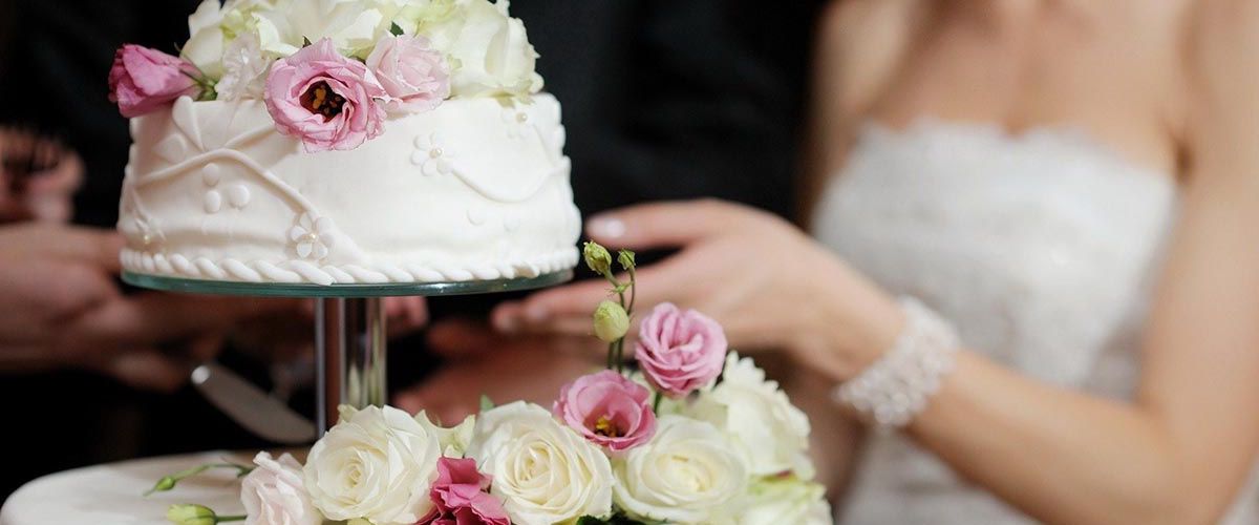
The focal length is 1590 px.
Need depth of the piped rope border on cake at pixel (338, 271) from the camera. 58.4 cm
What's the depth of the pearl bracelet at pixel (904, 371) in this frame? 90.3 cm
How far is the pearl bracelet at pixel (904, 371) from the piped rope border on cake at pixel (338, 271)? 41.8 cm
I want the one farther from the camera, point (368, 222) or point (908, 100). point (908, 100)
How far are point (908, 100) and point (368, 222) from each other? 58.5 cm
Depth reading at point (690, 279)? 86.1 cm
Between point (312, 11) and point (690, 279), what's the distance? 33.1 cm
